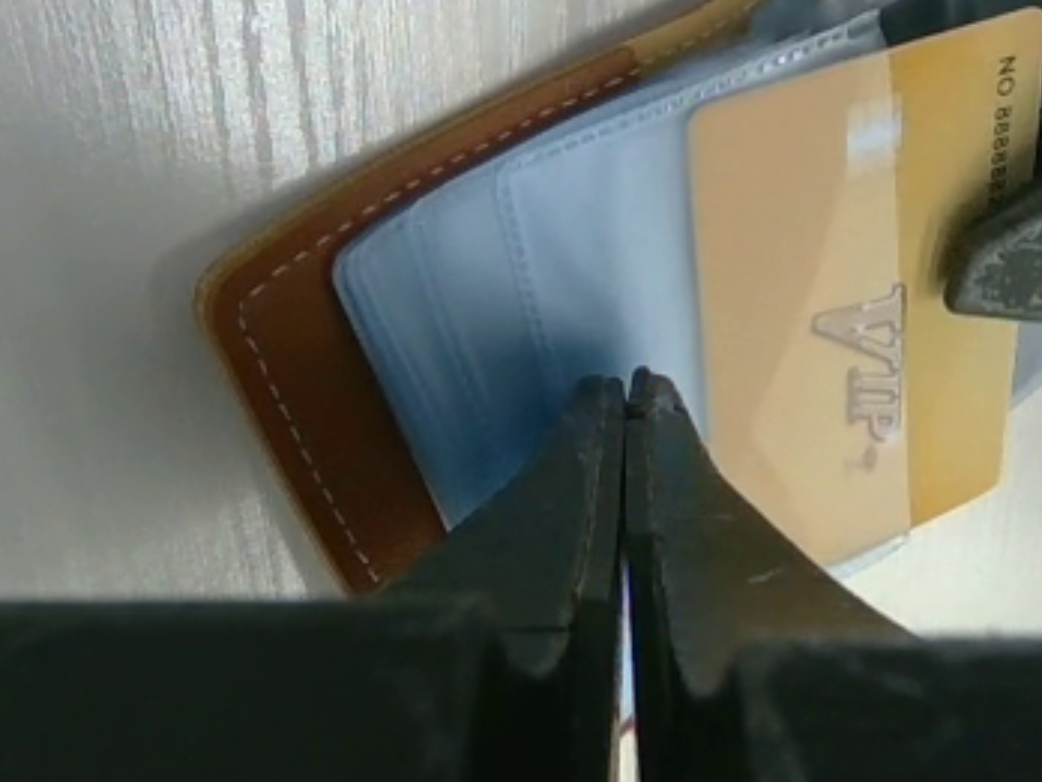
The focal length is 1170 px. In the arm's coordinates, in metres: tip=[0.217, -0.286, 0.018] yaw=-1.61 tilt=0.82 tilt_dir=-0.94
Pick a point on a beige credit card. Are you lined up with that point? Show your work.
Beige credit card: pixel (857, 399)
Spot straight below the gripper: (586, 381)
Error right in the image ≈ 0.036 m
Error up in the image ≈ -0.010 m
Image right, in the arm's axes = (cos(yaw), sin(yaw)) = (cos(-1.61), sin(-1.61)) = (-0.039, -0.999)
Image up, in the arm's axes = (-sin(yaw), cos(yaw)) = (0.999, -0.039)
Move = error right × image right + error up × image up = 0.036 × (-0.039, -0.999) + (-0.010) × (0.999, -0.039) = (-0.011, -0.036) m
Target = tip + move = (0.217, -0.286) + (-0.011, -0.036) = (0.206, -0.322) m
Distance to move = √((-0.011)² + (-0.036)²) = 0.038 m
Lined up (within 0.02 m)? 0.038 ≥ 0.02, so no
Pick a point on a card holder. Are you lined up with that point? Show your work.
Card holder: pixel (273, 313)
Spot straight below the gripper: (586, 381)
Error right in the image ≈ -0.042 m
Error up in the image ≈ 0.024 m
Image right, in the arm's axes = (cos(yaw), sin(yaw)) = (cos(-1.61), sin(-1.61)) = (-0.039, -0.999)
Image up, in the arm's axes = (-sin(yaw), cos(yaw)) = (0.999, -0.039)
Move = error right × image right + error up × image up = -0.042 × (-0.039, -0.999) + 0.024 × (0.999, -0.039) = (0.026, 0.041) m
Target = tip + move = (0.217, -0.286) + (0.026, 0.041) = (0.243, -0.245) m
Distance to move = √(0.026² + 0.041²) = 0.049 m
Lined up (within 0.02 m)? 0.049 ≥ 0.02, so no
